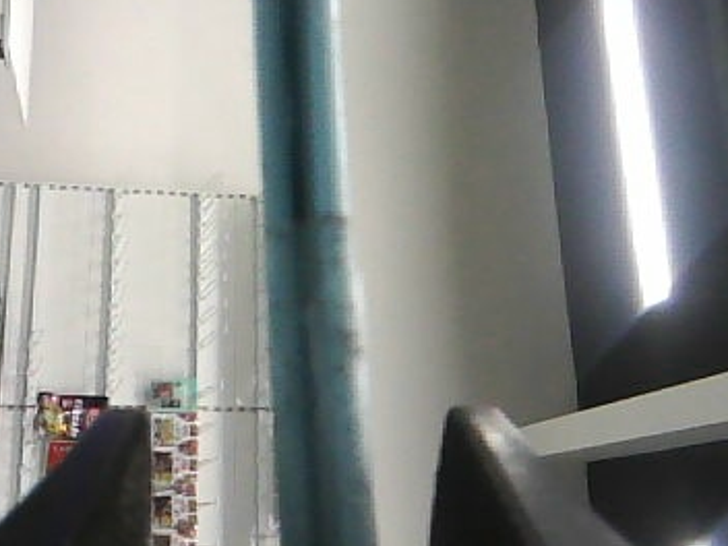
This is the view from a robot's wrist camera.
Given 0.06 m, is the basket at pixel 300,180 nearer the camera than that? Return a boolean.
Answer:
False
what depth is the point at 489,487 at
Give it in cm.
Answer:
Its depth is about 10.2 cm.
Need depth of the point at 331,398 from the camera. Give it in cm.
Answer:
The point at 331,398 sits about 10.1 cm away.
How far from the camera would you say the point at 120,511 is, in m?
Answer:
It's about 0.095 m away.
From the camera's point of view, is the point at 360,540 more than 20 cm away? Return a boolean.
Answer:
False
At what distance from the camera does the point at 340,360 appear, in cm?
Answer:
Roughly 10.2 cm.
